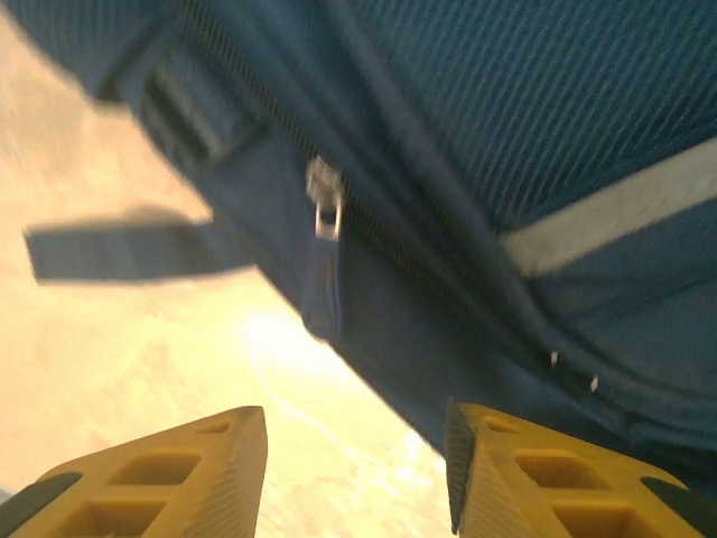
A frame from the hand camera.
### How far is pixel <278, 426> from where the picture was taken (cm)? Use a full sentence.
As far as I can tell, pixel <278, 426> is 19.1 cm from the camera.

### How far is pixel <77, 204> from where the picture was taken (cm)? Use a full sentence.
As far as I can tell, pixel <77, 204> is 19.9 cm from the camera.

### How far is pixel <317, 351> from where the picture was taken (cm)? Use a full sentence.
As far as I can tell, pixel <317, 351> is 17.9 cm from the camera.

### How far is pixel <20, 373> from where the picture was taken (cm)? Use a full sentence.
As far as I can tell, pixel <20, 373> is 22.8 cm from the camera.

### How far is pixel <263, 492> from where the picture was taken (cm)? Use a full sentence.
As far as I can tell, pixel <263, 492> is 19.9 cm from the camera.

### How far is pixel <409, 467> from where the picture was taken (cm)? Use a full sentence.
As far as I can tell, pixel <409, 467> is 17.7 cm from the camera.

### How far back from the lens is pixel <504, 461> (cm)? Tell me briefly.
The range from the camera to pixel <504, 461> is 6.8 cm.

